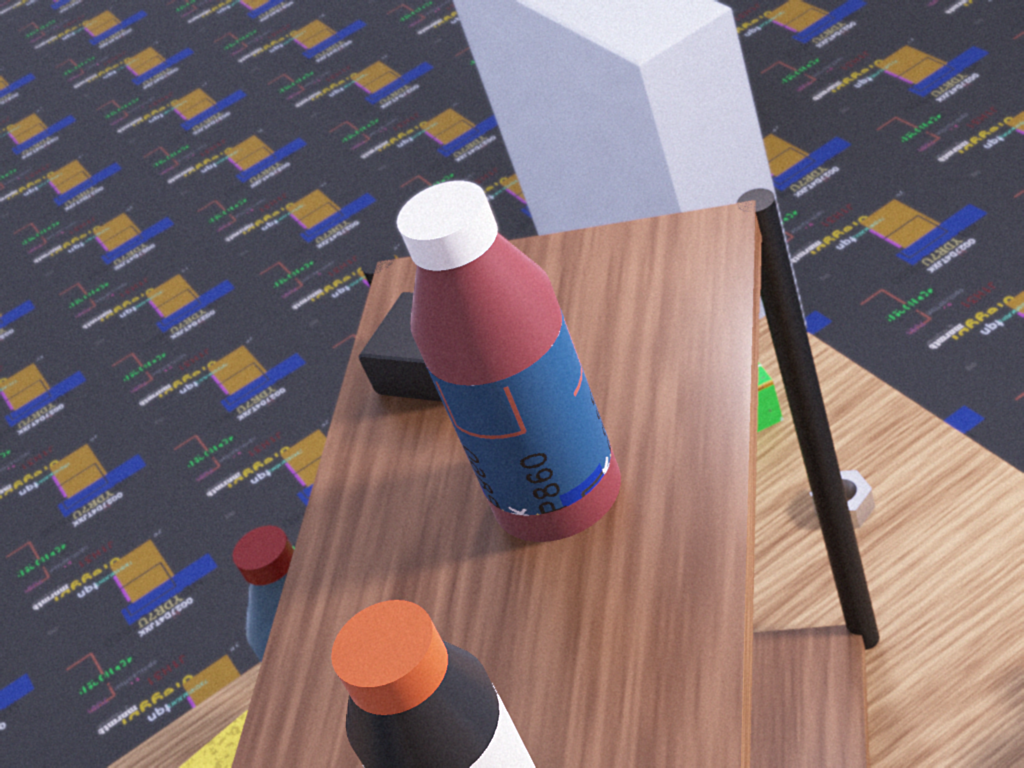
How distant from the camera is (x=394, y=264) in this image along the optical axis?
749 mm

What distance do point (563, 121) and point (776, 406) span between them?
1309 mm

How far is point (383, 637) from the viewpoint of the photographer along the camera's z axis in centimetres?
44.7

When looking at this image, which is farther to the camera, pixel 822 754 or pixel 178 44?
pixel 178 44

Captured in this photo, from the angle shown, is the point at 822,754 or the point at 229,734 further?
the point at 229,734

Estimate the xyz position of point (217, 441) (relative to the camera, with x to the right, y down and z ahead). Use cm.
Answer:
(-47.3, 9.2, 256.9)

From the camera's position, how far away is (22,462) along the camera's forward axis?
268.5cm

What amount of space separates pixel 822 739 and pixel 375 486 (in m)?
0.34

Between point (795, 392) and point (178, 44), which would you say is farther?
point (178, 44)

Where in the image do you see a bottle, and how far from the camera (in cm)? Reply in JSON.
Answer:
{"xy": [419, 696], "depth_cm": 44.2}

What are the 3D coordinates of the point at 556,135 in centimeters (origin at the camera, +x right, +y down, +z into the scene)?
(6.5, -36.3, 233.9)

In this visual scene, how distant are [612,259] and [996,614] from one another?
13.57 inches

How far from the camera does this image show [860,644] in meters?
0.89

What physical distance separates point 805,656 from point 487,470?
380mm

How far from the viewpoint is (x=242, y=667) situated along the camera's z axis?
219.1 centimetres

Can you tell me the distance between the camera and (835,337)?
7.597 feet

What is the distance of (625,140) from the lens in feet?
6.99

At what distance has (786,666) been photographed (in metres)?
0.89
